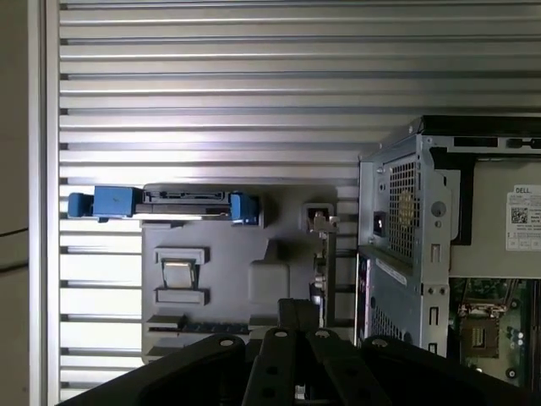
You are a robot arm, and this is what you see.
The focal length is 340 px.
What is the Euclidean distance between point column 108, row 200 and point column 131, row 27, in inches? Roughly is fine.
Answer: 10in.
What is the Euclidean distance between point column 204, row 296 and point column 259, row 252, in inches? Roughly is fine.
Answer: 3in.
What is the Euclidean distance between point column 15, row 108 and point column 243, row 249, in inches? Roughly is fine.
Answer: 52in.
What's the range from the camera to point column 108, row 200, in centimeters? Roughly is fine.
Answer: 22cm.
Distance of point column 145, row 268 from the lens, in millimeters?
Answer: 372mm.
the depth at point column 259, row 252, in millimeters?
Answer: 369mm.
